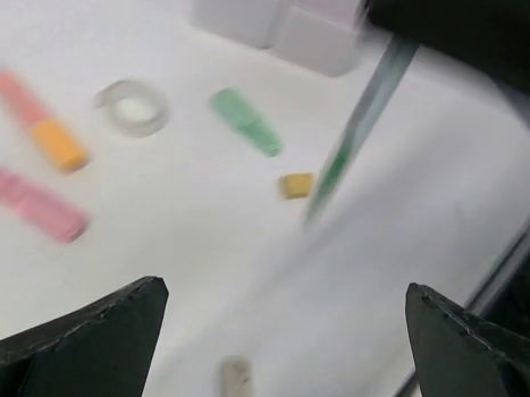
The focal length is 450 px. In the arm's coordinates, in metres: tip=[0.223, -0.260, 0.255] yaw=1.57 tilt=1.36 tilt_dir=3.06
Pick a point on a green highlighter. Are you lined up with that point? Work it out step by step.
Green highlighter: at (234, 109)
Going straight down, the gripper lands at: (178, 387)
Error right in the picture ≈ 0.017 m
Error up in the picture ≈ 0.269 m
Picture right, in the arm's axes = (cos(yaw), sin(yaw)) = (cos(1.57), sin(1.57)) = (0.001, 1.000)
Picture up, in the arm's axes = (-sin(yaw), cos(yaw)) = (-1.000, 0.001)
Move = error right × picture right + error up × picture up = 0.017 × (0.001, 1.000) + 0.269 × (-1.000, 0.001) = (-0.269, 0.017) m
New position = tip + move = (0.223, -0.260) + (-0.269, 0.017) = (-0.046, -0.243) m
Length of the move = √((-0.269)² + 0.017²) = 0.270 m
Lined up (within 0.02 m)? 0.270 ≥ 0.02, so no
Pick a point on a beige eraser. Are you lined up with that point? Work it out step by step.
Beige eraser: at (296, 185)
Going straight down, the gripper lands at: (178, 387)
Error right in the picture ≈ 0.088 m
Error up in the picture ≈ 0.197 m
Picture right, in the arm's axes = (cos(yaw), sin(yaw)) = (cos(1.57), sin(1.57)) = (0.001, 1.000)
Picture up, in the arm's axes = (-sin(yaw), cos(yaw)) = (-1.000, 0.001)
Move = error right × picture right + error up × picture up = 0.088 × (0.001, 1.000) + 0.197 × (-1.000, 0.001) = (-0.197, 0.088) m
New position = tip + move = (0.223, -0.260) + (-0.197, 0.088) = (0.026, -0.172) m
Length of the move = √((-0.197)² + 0.088²) = 0.216 m
Lined up (within 0.02 m)? 0.216 ≥ 0.02, so no
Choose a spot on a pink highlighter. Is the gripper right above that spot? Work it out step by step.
Pink highlighter: at (34, 203)
Going straight down, the gripper lands at: (178, 387)
Error right in the picture ≈ -0.130 m
Error up in the picture ≈ 0.127 m
Picture right, in the arm's axes = (cos(yaw), sin(yaw)) = (cos(1.57), sin(1.57)) = (0.001, 1.000)
Picture up, in the arm's axes = (-sin(yaw), cos(yaw)) = (-1.000, 0.001)
Move = error right × picture right + error up × picture up = -0.130 × (0.001, 1.000) + 0.127 × (-1.000, 0.001) = (-0.127, -0.130) m
New position = tip + move = (0.223, -0.260) + (-0.127, -0.130) = (0.096, -0.390) m
Length of the move = √((-0.127)² + (-0.130)²) = 0.182 m
Lined up (within 0.02 m)? 0.182 ≥ 0.02, so no
